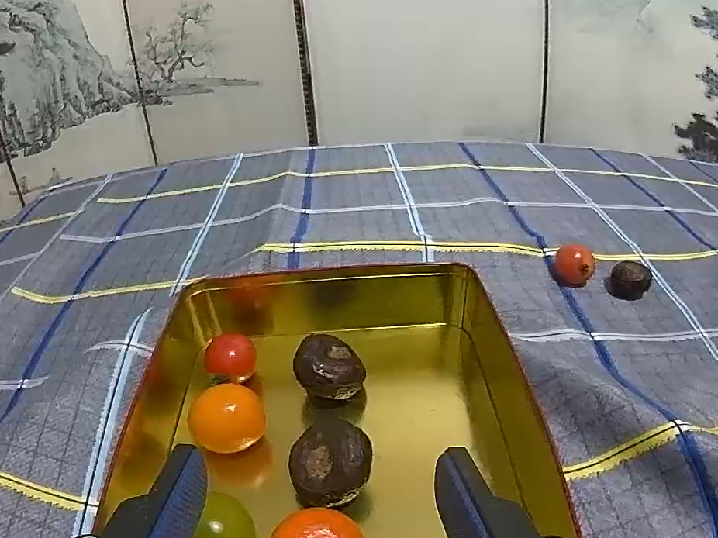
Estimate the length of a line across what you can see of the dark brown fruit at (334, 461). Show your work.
True span ≈ 3.7 cm
Edges: (288, 461), (371, 461)
Apparent span = 371 - 288 = 83 px
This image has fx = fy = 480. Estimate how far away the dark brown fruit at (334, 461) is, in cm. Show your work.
Distance = focal length × true span / apparent span = 480 × 3.7 / 83 = 21.4 cm
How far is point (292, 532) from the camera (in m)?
0.171
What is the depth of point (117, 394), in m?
0.259
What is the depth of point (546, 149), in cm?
59.1
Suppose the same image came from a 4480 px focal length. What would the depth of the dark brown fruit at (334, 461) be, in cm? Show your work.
Distance = focal length × true span / apparent span = 4480 × 3.7 / 83 = 199.7 cm
